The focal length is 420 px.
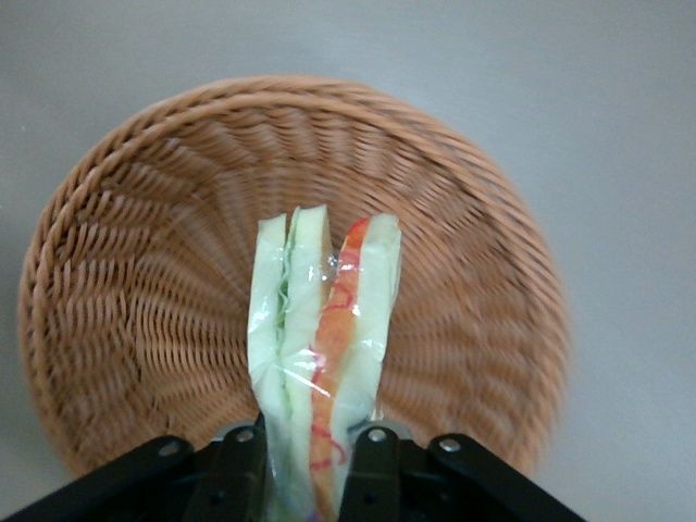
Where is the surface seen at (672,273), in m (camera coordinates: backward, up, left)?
(-0.267, -0.004, -0.205)

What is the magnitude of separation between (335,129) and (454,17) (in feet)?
0.335

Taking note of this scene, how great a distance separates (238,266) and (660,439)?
1.018 ft

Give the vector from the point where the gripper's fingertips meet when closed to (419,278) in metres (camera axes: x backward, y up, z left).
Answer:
(-0.093, 0.045, -0.054)

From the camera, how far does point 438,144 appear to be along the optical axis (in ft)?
0.653

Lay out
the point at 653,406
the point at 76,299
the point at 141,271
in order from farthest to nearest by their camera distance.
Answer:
1. the point at 653,406
2. the point at 141,271
3. the point at 76,299

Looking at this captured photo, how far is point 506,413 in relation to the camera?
24.2 centimetres

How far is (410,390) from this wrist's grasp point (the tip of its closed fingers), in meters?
0.122

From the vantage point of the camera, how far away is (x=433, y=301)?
259 millimetres

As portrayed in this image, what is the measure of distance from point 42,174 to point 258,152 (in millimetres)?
144

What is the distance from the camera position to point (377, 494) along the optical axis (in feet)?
0.284

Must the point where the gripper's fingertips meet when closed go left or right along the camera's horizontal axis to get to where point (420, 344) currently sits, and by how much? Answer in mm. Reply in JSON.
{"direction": "right", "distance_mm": 56}

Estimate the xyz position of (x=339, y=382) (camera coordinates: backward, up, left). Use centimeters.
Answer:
(-12.7, -3.5, 0.3)

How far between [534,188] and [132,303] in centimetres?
26.2

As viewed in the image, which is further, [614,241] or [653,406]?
[653,406]

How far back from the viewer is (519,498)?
90 millimetres

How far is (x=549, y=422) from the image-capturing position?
22.5cm

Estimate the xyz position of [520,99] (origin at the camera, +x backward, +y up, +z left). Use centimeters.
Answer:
(-24.8, 9.9, -10.0)

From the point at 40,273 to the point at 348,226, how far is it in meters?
0.165

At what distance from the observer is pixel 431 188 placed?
22.5 centimetres

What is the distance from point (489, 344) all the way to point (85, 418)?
0.804 feet

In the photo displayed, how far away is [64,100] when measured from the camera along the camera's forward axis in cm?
25.3

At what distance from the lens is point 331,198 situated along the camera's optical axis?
24.5 cm

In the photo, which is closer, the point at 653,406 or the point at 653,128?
the point at 653,128

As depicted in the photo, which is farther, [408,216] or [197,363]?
[197,363]

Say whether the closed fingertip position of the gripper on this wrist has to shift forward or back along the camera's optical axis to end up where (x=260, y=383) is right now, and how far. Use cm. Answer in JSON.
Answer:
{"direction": "back", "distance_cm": 3.4}

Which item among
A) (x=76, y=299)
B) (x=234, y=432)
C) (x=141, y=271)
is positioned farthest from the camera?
(x=141, y=271)
